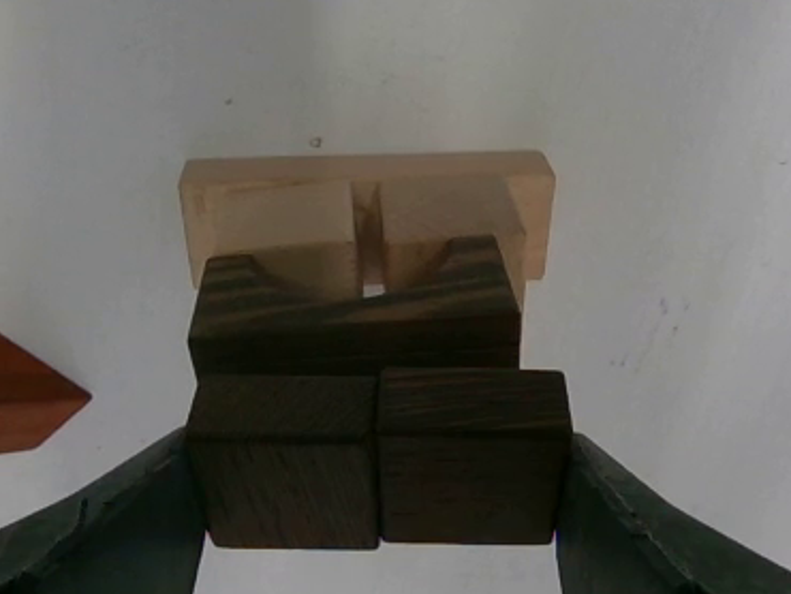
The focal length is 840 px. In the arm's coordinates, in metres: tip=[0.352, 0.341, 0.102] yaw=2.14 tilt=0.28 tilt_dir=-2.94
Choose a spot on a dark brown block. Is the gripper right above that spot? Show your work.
Dark brown block: at (355, 306)
Spot straight below the gripper: (380, 443)
Offset right in the image ~ -0.003 m
Offset up in the image ~ 0.017 m
Image right, in the arm's axes = (cos(yaw), sin(yaw)) = (cos(2.14), sin(2.14)) = (-0.539, 0.842)
Image up, in the arm's axes = (-sin(yaw), cos(yaw)) = (-0.842, -0.539)
Move = offset right * image right + offset up * image up = -0.003 * (-0.539, 0.842) + 0.017 * (-0.842, -0.539) = (-0.013, -0.012) m
Goal = tip + move = (0.352, 0.341) + (-0.013, -0.012) = (0.339, 0.329) m
Distance to move = sqrt((-0.013)**2 + (-0.012)**2) = 0.018 m
Lined up (within 0.02 m)? 0.018 < 0.02, so yes
